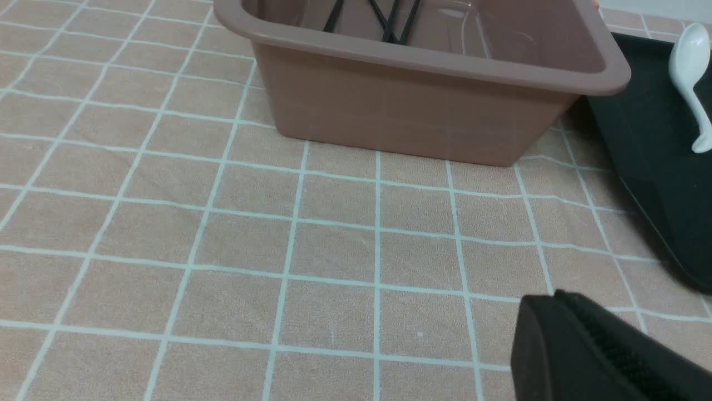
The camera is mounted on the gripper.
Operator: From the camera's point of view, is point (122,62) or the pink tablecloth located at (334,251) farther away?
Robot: Point (122,62) sits farther back.
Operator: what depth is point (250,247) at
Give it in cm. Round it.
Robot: That's 26 cm.
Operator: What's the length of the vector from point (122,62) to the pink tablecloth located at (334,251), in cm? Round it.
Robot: Just about 21 cm.
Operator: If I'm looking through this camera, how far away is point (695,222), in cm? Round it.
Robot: I'd estimate 33 cm.
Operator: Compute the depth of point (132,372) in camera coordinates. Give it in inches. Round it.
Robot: Roughly 8 in from the viewpoint.
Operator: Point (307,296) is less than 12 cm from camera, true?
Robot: no
